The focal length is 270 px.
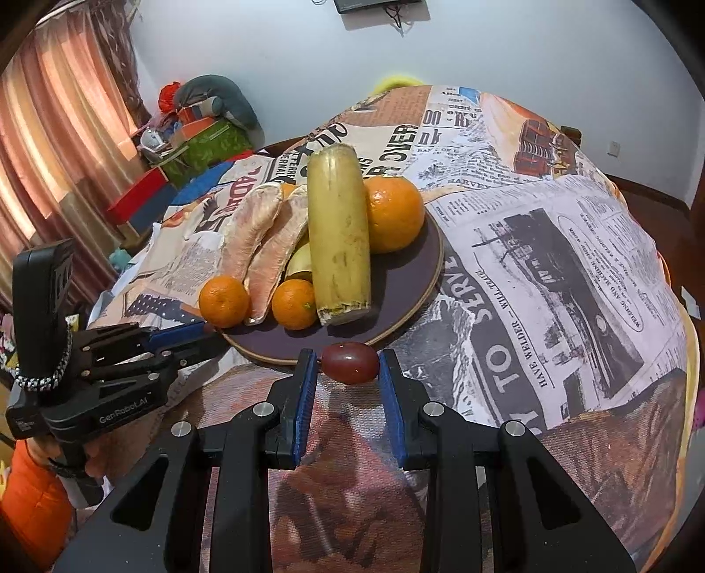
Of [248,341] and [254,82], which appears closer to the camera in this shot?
[248,341]

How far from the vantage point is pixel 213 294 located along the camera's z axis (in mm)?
170

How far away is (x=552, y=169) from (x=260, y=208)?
351mm

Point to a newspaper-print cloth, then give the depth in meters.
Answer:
[550,273], 0.160 meters

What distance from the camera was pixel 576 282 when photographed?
15.3 centimetres

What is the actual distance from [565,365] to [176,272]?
14.40 inches

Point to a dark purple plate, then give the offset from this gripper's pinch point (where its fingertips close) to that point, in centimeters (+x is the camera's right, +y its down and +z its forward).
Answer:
[409,273], offset (4.5, -5.0, 5.9)

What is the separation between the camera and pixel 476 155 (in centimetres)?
28.4

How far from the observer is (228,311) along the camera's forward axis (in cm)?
17.1

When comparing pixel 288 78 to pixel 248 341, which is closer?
pixel 248 341

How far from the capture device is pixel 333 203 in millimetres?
150

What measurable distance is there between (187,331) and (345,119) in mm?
469

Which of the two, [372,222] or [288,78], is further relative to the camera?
[288,78]

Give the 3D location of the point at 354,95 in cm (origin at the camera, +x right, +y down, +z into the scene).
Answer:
(5.4, -103.7, 116.8)

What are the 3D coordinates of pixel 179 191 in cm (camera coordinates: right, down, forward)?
(-65.1, -39.6, 88.1)

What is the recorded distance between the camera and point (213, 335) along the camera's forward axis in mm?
180

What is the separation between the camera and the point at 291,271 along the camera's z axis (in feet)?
0.597

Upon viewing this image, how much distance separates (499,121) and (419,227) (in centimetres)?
38.2

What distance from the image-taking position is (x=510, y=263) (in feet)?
0.576
